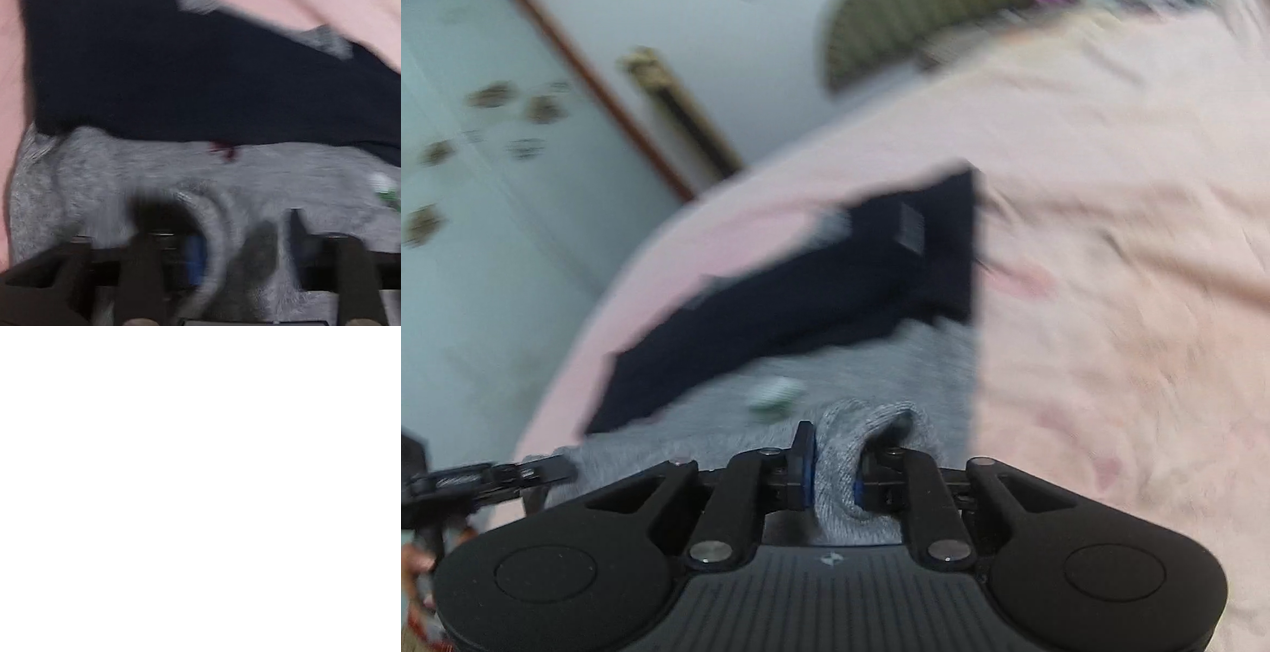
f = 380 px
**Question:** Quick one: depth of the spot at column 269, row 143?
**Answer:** 9.8 in

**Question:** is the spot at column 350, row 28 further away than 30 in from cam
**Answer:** nope

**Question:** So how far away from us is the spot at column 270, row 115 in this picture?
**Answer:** 10.3 in

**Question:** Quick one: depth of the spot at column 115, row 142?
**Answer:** 7.9 in

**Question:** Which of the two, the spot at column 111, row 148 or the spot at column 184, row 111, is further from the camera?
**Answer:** the spot at column 184, row 111

